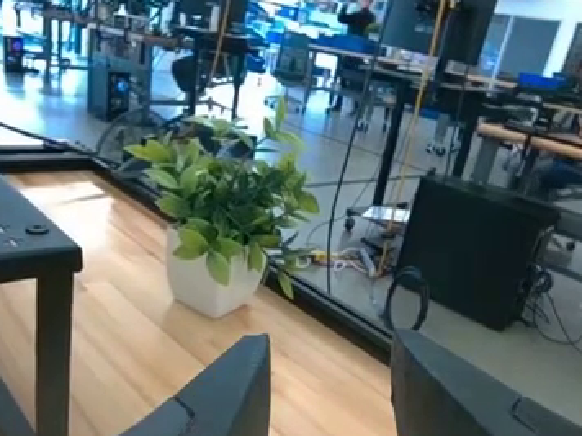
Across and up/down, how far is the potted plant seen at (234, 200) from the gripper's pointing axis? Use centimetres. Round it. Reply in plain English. It's 5 centimetres to the left and 4 centimetres down.
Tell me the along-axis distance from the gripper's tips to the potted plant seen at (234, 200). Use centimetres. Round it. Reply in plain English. Looks like 31 centimetres.
